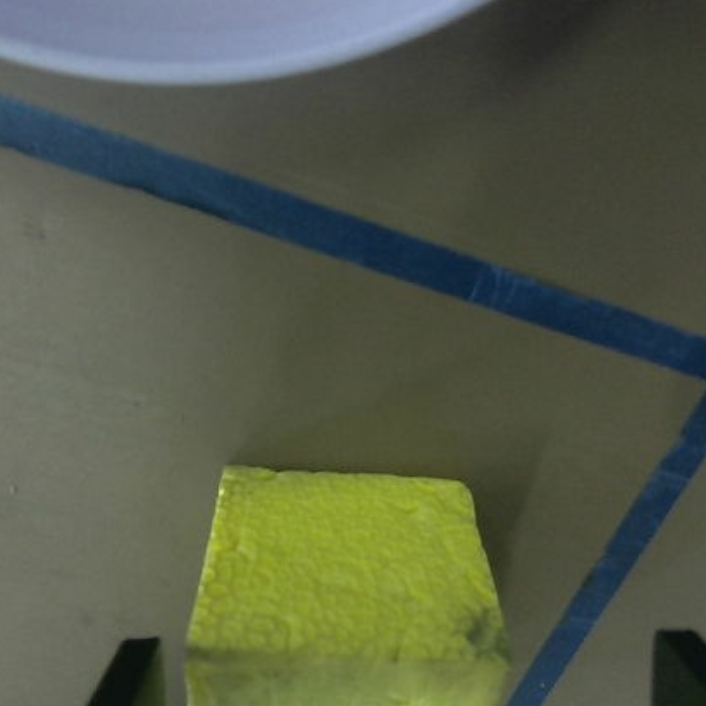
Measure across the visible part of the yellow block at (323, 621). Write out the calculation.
Actual span ≈ 5.8 cm
Edges: (191, 621), (503, 621)
Span in pixels = 503 - 191 = 312 px
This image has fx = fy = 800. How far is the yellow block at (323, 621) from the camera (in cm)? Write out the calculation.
Depth = focal length · actual span / span in pixels = 800 · 5.8 / 312 = 14.9 cm
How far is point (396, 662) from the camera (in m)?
0.141
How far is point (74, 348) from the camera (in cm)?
17.6
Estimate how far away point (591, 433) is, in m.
0.189
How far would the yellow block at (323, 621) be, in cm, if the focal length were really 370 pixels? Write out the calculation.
Depth = focal length · actual span / span in pixels = 370 · 5.8 / 312 = 6.9 cm
